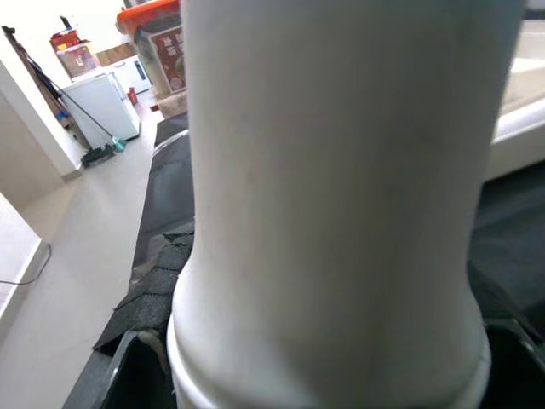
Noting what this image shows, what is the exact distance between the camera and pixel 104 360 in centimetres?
6.1

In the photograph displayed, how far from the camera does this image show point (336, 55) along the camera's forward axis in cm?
4.5

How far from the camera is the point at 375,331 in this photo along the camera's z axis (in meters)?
0.06

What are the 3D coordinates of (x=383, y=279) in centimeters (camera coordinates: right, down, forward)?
(1.7, 1.2, 5.4)

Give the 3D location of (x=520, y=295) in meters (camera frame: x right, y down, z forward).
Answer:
(0.142, 0.052, 0.199)

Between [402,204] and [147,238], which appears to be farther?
[147,238]

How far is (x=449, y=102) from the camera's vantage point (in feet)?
0.21

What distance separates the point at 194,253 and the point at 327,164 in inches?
1.27

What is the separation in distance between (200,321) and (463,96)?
6.4 centimetres

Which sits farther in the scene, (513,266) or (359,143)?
(513,266)

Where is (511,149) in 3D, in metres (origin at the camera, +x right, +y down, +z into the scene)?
(0.179, -0.042, 0.261)

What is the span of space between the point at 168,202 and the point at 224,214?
420mm

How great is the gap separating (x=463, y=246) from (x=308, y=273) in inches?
1.15

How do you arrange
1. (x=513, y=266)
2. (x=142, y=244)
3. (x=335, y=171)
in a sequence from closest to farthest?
(x=335, y=171) → (x=513, y=266) → (x=142, y=244)

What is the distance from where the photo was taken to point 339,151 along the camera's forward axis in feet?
0.15

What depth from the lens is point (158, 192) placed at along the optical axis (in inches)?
19.53

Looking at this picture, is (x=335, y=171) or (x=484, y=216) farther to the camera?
(x=484, y=216)

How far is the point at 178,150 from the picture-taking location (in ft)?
2.04

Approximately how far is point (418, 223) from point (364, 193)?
0.034ft

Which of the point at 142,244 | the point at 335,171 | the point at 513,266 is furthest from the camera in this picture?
the point at 142,244

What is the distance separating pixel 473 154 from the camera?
0.180 feet

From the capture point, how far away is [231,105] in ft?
0.17

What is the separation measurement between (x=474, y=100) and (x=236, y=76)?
4.6 cm
